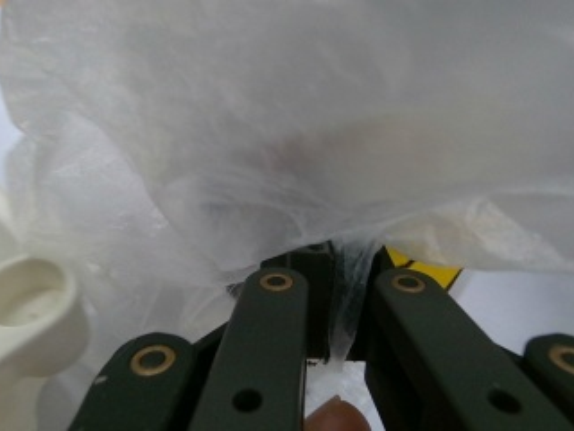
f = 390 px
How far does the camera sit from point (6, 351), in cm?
7.2
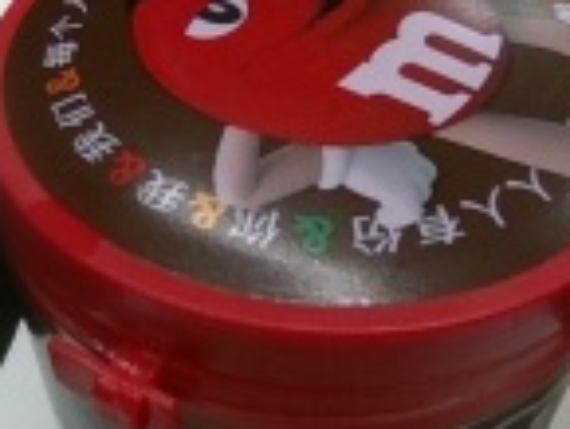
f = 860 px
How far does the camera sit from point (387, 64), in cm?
7.9
